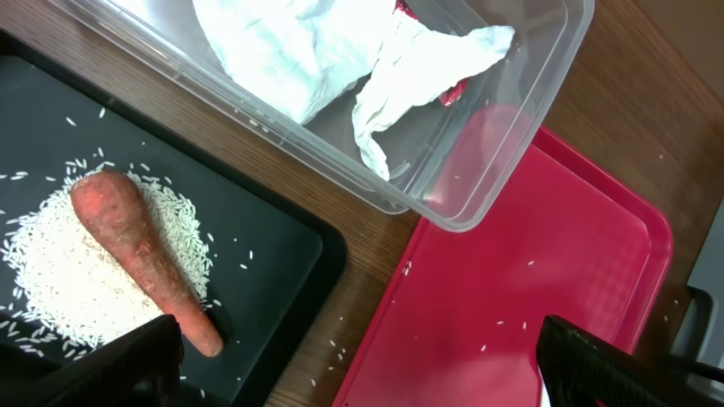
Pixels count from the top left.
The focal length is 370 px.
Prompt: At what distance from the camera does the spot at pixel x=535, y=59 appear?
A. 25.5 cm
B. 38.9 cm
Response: A

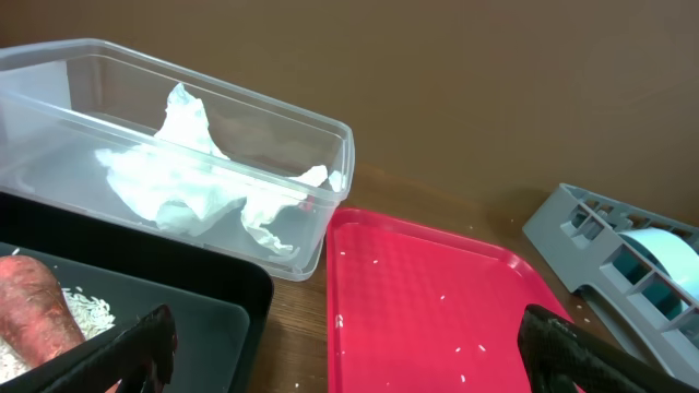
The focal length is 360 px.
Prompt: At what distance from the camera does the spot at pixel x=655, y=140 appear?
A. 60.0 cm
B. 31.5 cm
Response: A

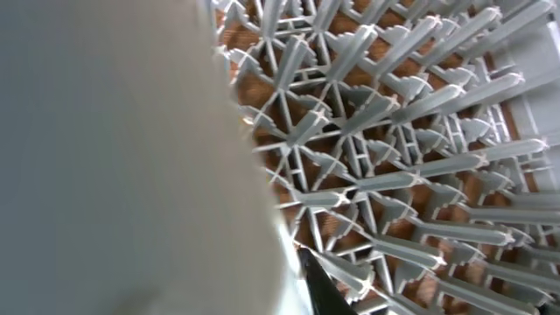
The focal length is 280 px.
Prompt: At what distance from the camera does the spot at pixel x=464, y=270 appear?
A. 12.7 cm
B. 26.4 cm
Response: B

